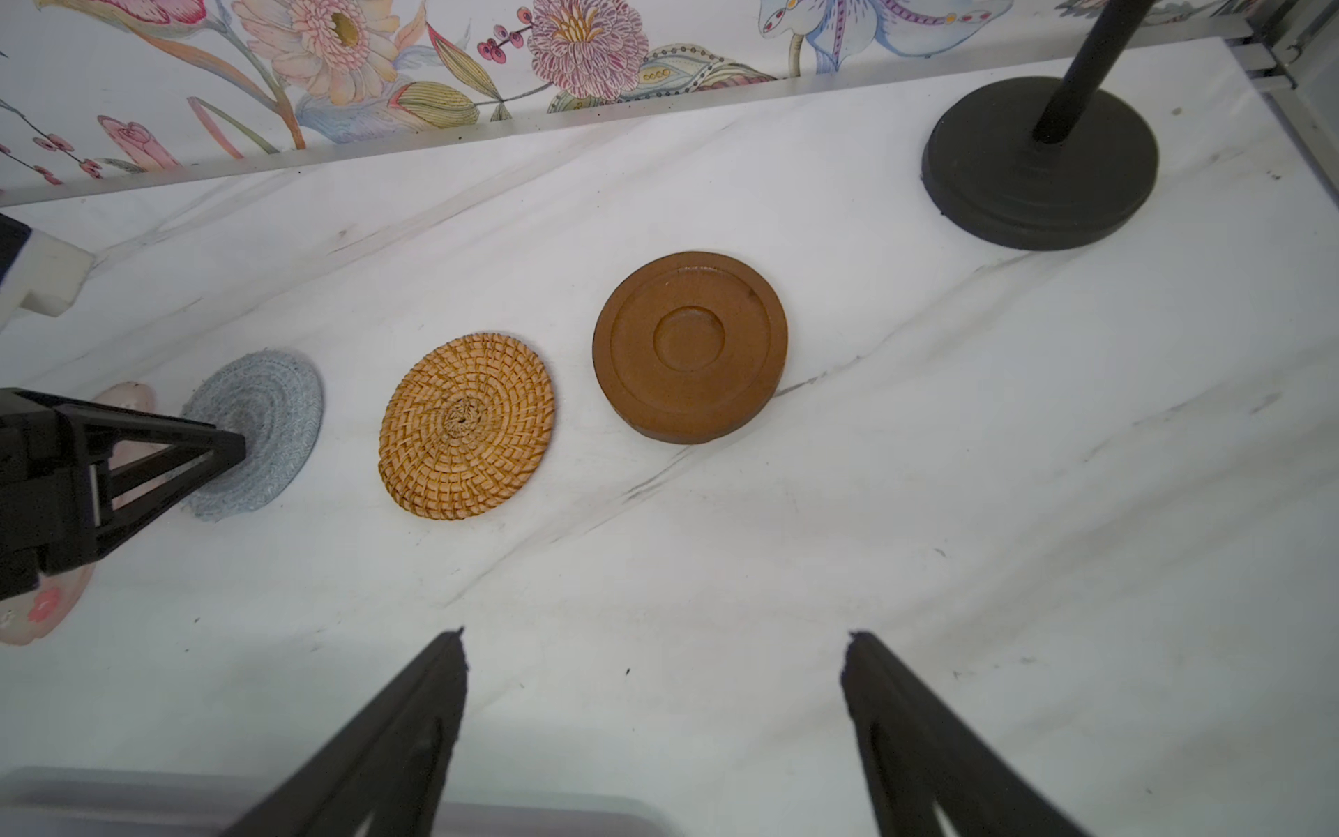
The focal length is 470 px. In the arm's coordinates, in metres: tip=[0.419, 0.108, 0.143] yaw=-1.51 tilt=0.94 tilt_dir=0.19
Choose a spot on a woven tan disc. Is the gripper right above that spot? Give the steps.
Woven tan disc: at (467, 425)
Going straight down, the gripper lands at: (704, 661)
Gap right in the image: about -0.131 m
Gap up in the image: about 0.110 m
Image right, in the arm's axes = (cos(yaw), sin(yaw)) = (cos(-1.51), sin(-1.51)) = (0.061, -0.998)
Image up, in the arm's axes = (-sin(yaw), cos(yaw)) = (0.998, 0.061)
Move = gap right * image right + gap up * image up = -0.131 * (0.061, -0.998) + 0.110 * (0.998, 0.061) = (0.102, 0.137) m
Target = tip + move = (0.419, 0.108) + (0.102, 0.137) = (0.521, 0.245) m
Length of the move = sqrt(0.102^2 + 0.137^2) = 0.171 m
Lined up (within 0.02 m)? 0.171 >= 0.02, so no
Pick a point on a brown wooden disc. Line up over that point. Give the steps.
Brown wooden disc: at (690, 329)
Going straight down, the gripper lands at: (704, 661)
Gap right in the image: about -0.001 m
Gap up in the image: about 0.157 m
Image right, in the arm's axes = (cos(yaw), sin(yaw)) = (cos(-1.51), sin(-1.51)) = (0.061, -0.998)
Image up, in the arm's axes = (-sin(yaw), cos(yaw)) = (0.998, 0.061)
Move = gap right * image right + gap up * image up = -0.001 * (0.061, -0.998) + 0.157 * (0.998, 0.061) = (0.157, 0.011) m
Target = tip + move = (0.419, 0.108) + (0.157, 0.011) = (0.576, 0.119) m
Length of the move = sqrt(0.157^2 + 0.011^2) = 0.157 m
Lined up already (within 0.02 m)? 0.157 >= 0.02, so no
